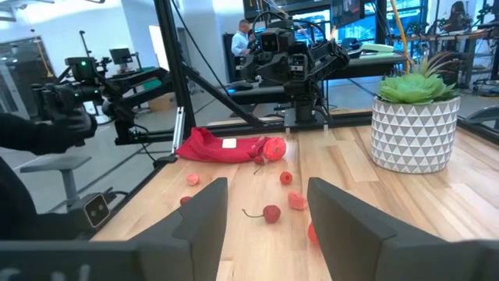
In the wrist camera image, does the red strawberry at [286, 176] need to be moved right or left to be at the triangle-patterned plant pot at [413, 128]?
right
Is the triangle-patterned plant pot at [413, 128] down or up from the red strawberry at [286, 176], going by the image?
up
